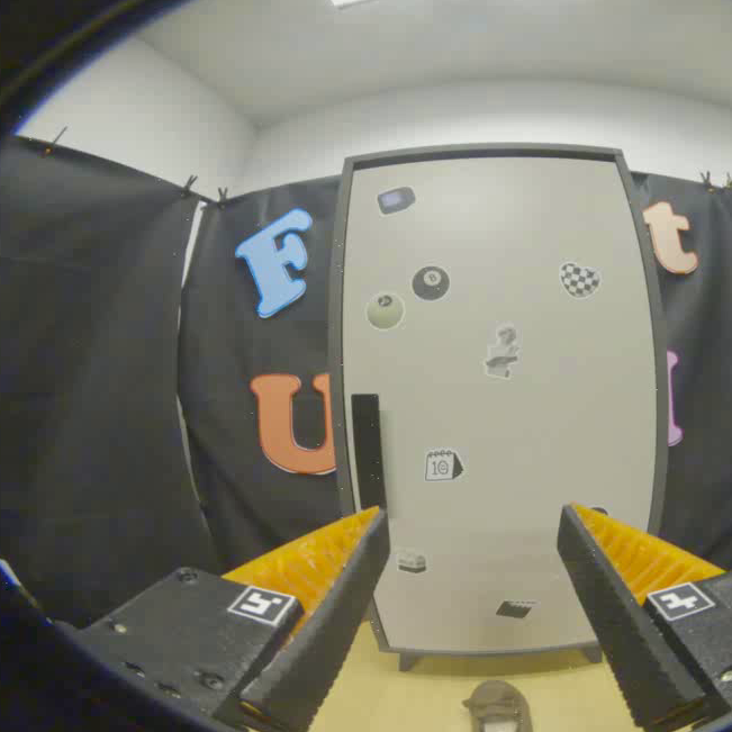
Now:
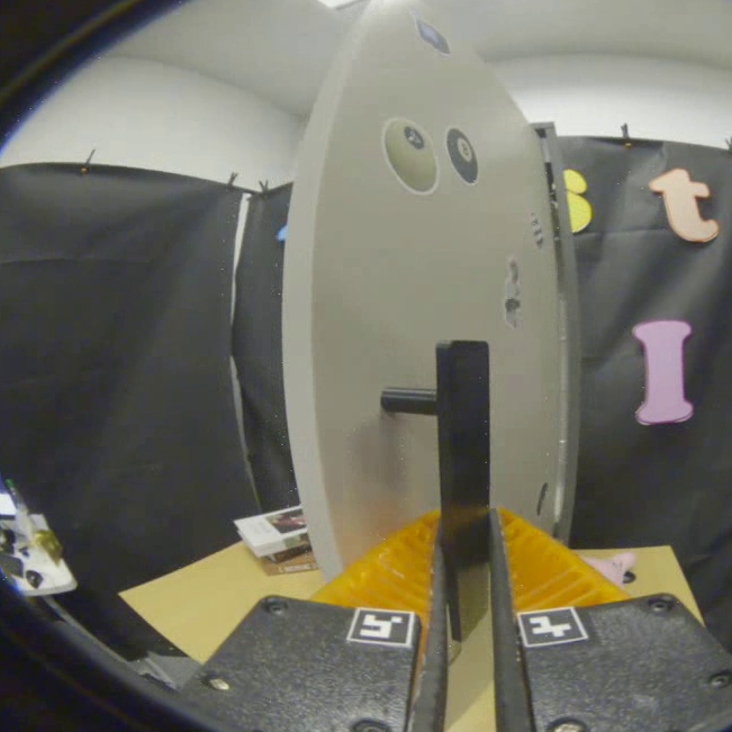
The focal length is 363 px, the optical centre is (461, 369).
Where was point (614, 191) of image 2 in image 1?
hidden
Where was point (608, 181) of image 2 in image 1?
hidden
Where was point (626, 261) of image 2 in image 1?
hidden
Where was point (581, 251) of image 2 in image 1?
hidden
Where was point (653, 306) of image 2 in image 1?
hidden
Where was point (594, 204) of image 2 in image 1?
hidden
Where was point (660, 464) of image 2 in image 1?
hidden
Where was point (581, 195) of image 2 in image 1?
hidden
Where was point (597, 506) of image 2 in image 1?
hidden
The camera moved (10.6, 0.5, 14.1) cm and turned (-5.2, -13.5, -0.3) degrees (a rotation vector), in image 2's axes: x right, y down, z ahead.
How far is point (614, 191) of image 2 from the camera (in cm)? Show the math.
Match in image 1: hidden, so can't triangulate
Depth by eye ≈ 72.8 cm
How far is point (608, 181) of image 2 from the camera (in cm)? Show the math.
Match in image 1: hidden, so can't triangulate
Depth by eye ≈ 73.0 cm
